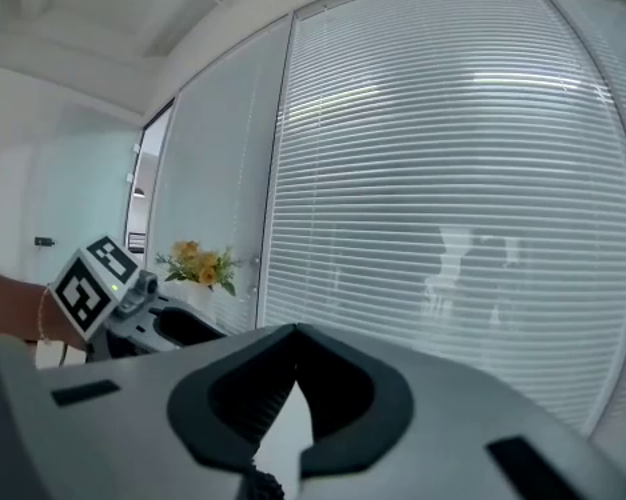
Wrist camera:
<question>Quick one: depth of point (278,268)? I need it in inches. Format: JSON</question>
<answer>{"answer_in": 25.2}</answer>
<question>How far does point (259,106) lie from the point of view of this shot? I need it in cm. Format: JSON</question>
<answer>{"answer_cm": 70.1}</answer>
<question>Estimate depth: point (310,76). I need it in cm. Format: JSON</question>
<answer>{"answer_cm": 58.2}</answer>
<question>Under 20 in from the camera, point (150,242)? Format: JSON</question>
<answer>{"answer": false}</answer>
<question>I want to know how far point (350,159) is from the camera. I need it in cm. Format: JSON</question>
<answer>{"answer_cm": 52.2}</answer>
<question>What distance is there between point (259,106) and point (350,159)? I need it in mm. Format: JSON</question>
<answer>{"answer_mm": 510}</answer>
